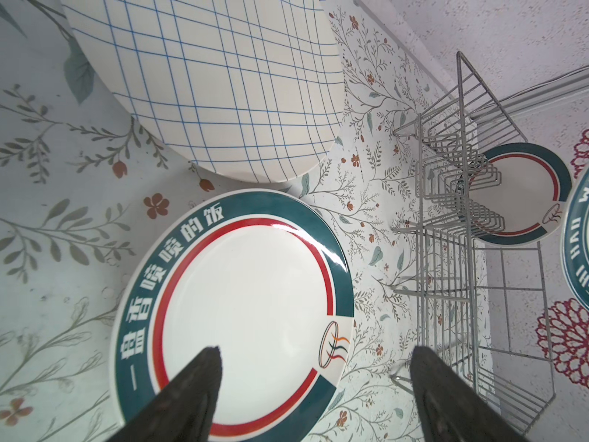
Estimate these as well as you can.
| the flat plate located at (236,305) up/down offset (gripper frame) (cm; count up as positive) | -6 |
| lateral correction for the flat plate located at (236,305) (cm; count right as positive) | -7 |
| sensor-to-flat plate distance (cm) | 20 |
